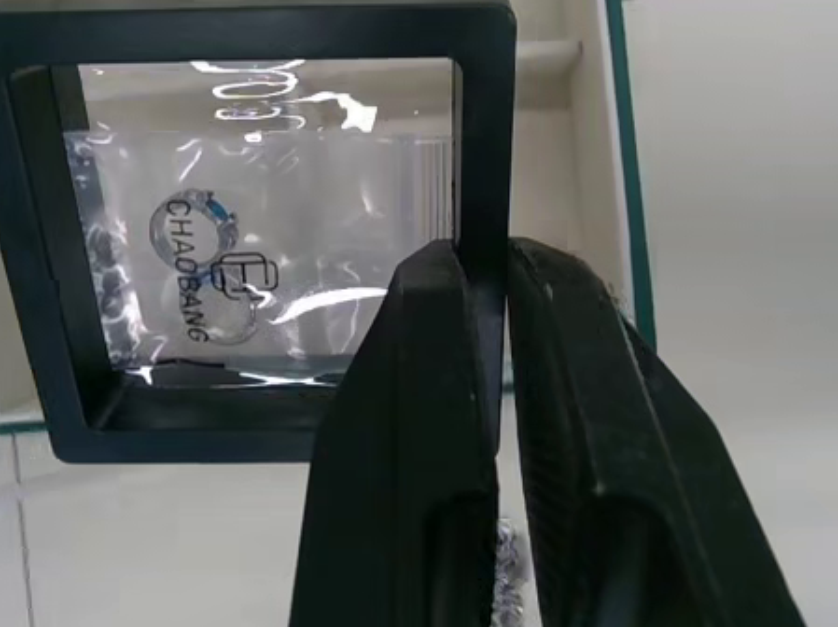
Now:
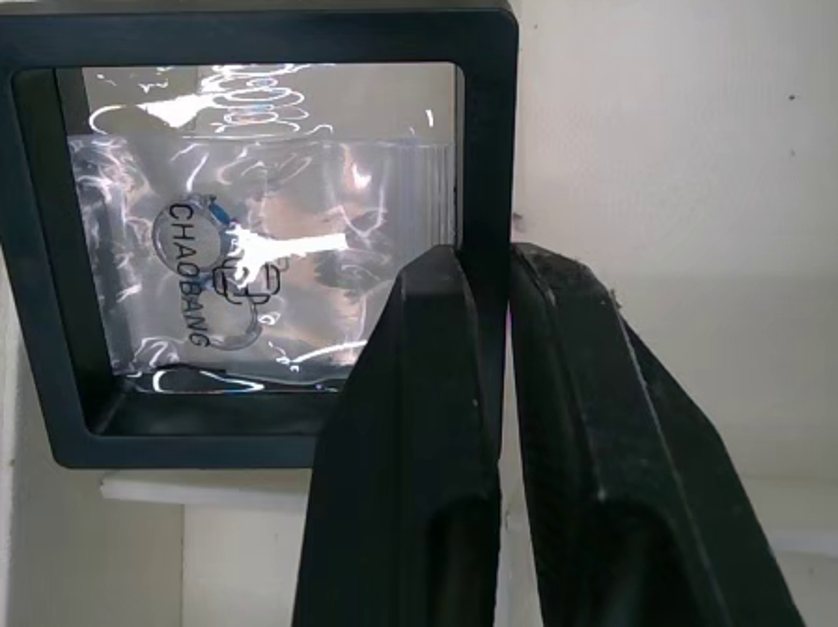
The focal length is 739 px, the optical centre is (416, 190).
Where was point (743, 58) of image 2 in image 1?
out of view
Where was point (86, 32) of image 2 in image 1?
on the gripper
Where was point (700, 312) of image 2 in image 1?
out of view
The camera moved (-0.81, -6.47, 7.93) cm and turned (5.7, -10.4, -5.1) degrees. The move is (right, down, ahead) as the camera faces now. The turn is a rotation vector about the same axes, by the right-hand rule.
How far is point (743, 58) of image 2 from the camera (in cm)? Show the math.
Match in image 1: out of view, so can't triangulate
Depth by eye ≈ 15.5 cm
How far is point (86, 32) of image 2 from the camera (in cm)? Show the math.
Match in image 1: it moves with the camera, so can't triangulate
Depth by eye ≈ 9.0 cm
